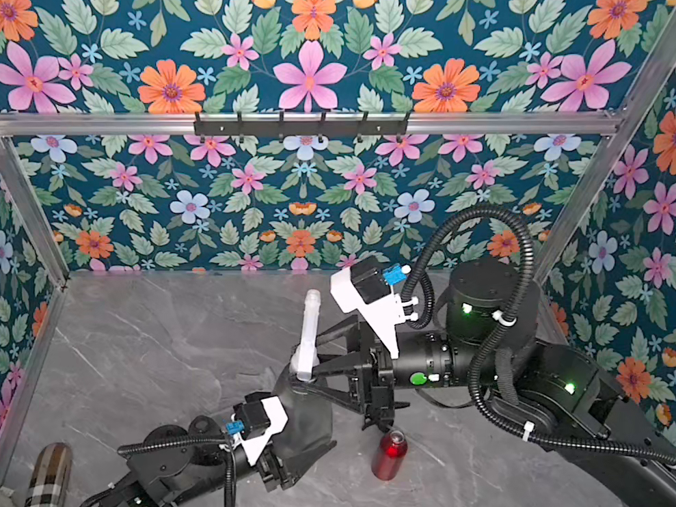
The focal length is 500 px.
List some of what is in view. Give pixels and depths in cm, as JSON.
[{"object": "plaid cylinder pouch", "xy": [46, 486], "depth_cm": 86.7}, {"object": "red can", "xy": [387, 461], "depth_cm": 87.3}]
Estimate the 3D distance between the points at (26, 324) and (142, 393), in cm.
34.2
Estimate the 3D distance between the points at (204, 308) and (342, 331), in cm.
69.2
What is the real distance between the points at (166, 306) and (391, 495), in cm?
64.1
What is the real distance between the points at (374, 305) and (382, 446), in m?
0.464
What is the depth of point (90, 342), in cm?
109.9
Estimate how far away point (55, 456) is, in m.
0.902
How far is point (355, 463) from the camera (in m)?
0.925
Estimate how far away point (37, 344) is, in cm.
116.5
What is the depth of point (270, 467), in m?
0.586
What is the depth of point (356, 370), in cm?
45.8
